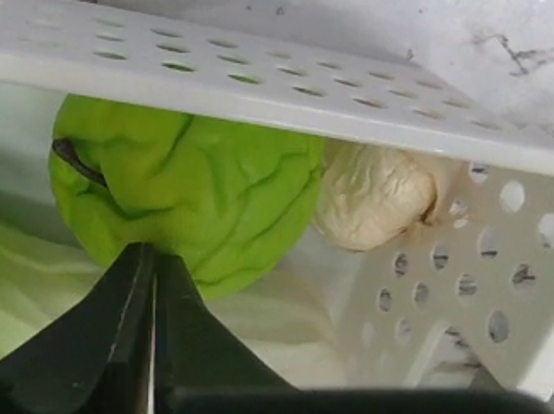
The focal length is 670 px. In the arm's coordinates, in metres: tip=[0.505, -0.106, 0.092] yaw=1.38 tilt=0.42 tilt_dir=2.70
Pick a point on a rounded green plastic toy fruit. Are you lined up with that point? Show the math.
Rounded green plastic toy fruit: pixel (212, 189)
Going straight down, the gripper lands at: (135, 142)
Gap right in the picture ~ 0.014 m
Gap up in the picture ~ 0.017 m (as if seen from straight overhead; perspective puts the point's pixel below the landing spot)
Picture right, in the arm's axes = (cos(yaw), sin(yaw)) = (cos(1.38), sin(1.38)) = (0.190, 0.982)
Picture up, in the arm's axes = (-sin(yaw), cos(yaw)) = (-0.982, 0.190)
Move = gap right * picture right + gap up * picture up = 0.014 * (0.190, 0.982) + 0.017 * (-0.982, 0.190) = (-0.014, 0.017) m
New position = tip + move = (0.505, -0.106) + (-0.014, 0.017) = (0.491, -0.089) m
Distance to move = sqrt((-0.014)**2 + 0.017**2) = 0.022 m
Lined up (within 0.02 m)? 0.022 >= 0.02, so no
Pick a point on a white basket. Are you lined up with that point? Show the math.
White basket: pixel (522, 275)
Going straight down, the gripper lands at: (135, 142)
Gap right in the picture ~ 0.089 m
Gap up in the picture ~ -0.008 m
Picture right, in the arm's axes = (cos(yaw), sin(yaw)) = (cos(1.38), sin(1.38)) = (0.190, 0.982)
Picture up, in the arm's axes = (-sin(yaw), cos(yaw)) = (-0.982, 0.190)
Move = gap right * picture right + gap up * picture up = 0.089 * (0.190, 0.982) + (-0.008) * (-0.982, 0.190) = (0.025, 0.086) m
New position = tip + move = (0.505, -0.106) + (0.025, 0.086) = (0.530, -0.020) m
Distance to move = sqrt(0.025**2 + 0.086**2) = 0.090 m
Lined up (within 0.02 m)? 0.090 >= 0.02, so no
